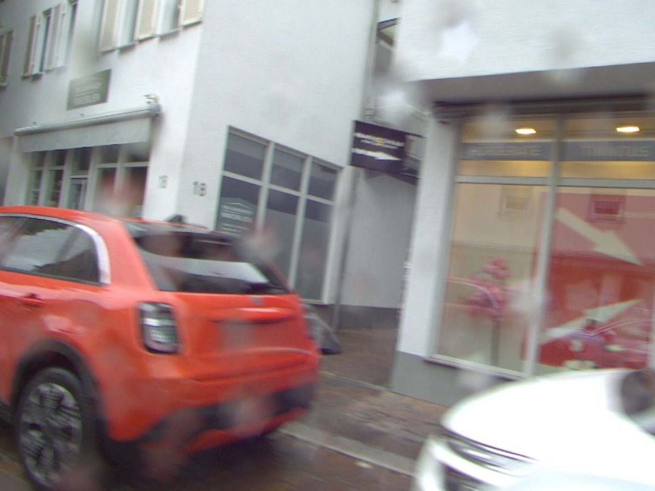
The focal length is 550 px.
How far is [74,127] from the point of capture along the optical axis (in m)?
10.8

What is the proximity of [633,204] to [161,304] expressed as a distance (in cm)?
525

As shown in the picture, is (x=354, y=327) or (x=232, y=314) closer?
(x=232, y=314)

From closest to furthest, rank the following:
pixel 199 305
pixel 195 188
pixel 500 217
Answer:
1. pixel 199 305
2. pixel 500 217
3. pixel 195 188

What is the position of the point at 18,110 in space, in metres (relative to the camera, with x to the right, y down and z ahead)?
(-7.25, -3.05, 13.85)

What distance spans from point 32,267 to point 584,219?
18.1ft

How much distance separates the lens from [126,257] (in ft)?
10.6

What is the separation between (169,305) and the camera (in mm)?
3046

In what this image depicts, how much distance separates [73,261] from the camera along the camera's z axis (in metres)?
3.31

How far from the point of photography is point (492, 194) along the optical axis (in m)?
6.83

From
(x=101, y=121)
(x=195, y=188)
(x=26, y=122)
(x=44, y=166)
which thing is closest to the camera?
(x=195, y=188)

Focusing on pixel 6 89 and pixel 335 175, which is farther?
pixel 6 89

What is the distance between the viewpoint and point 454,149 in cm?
626

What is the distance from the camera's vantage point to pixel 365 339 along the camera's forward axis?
1030cm

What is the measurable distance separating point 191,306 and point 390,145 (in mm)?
4033

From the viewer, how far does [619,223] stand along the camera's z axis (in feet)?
19.7

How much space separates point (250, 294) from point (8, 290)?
1436 mm

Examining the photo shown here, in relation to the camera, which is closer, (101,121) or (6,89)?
(101,121)

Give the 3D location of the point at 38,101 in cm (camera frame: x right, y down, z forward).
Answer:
(-638, -307, 1302)

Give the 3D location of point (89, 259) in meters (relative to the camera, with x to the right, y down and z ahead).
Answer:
(-1.34, 0.08, 3.26)

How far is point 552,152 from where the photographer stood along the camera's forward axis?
562cm

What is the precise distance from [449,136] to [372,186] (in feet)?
17.8

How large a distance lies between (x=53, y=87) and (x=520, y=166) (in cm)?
1034
